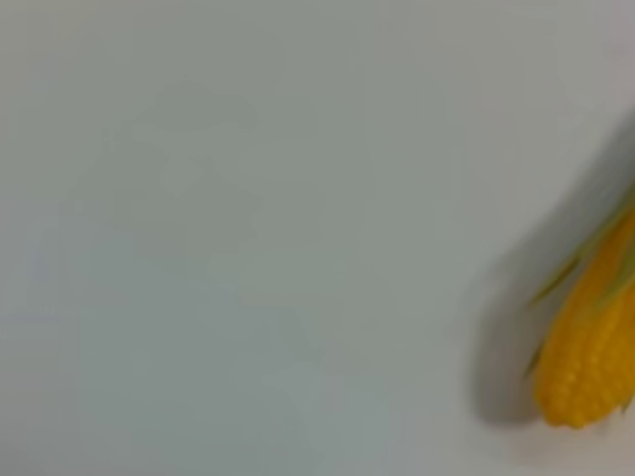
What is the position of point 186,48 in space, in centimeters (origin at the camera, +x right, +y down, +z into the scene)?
(-6.1, -8.7, 46.7)

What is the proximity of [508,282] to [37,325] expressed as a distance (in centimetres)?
19.0

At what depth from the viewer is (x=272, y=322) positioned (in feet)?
1.31

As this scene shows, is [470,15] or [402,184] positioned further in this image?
[470,15]

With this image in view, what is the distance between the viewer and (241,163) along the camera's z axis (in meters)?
0.44

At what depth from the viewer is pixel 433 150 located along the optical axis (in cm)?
44.9

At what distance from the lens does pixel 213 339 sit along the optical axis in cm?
39.3

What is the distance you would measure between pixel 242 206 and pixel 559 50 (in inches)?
6.59

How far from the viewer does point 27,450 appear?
36.0 centimetres

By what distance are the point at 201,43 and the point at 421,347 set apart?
0.18 metres

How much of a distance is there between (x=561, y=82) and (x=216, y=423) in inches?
8.85

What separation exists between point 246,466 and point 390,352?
7.4 centimetres

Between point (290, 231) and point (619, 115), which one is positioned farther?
point (619, 115)

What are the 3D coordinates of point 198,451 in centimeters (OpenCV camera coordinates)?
(-4.4, 7.9, 36.7)

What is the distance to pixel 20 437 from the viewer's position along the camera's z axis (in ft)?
1.19

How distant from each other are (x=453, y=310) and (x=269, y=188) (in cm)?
9.3

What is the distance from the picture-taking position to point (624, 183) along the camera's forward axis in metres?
0.45

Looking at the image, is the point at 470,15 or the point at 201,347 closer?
the point at 201,347

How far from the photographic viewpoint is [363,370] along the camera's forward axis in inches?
15.41

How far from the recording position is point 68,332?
388 mm

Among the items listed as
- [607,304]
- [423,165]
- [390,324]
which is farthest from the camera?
[423,165]

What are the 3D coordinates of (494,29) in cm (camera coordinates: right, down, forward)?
(8.2, -9.7, 48.2)

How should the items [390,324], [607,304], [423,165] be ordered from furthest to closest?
[423,165] → [390,324] → [607,304]
